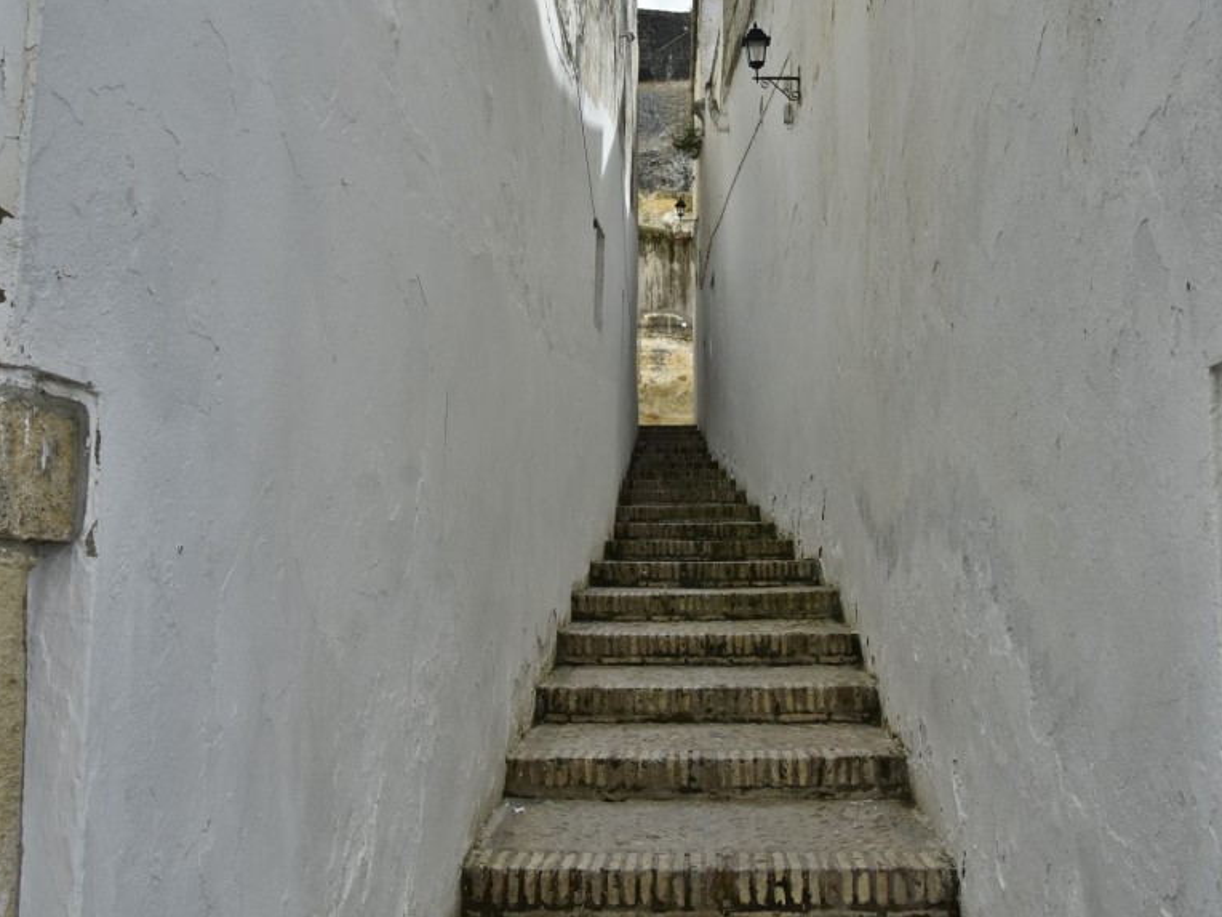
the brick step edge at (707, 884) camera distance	343.0 centimetres
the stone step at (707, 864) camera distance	345.1 centimetres
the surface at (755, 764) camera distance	398.7 centimetres
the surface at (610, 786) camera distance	403.2 centimetres
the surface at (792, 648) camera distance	495.8 centimetres
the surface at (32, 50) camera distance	168.3 centimetres
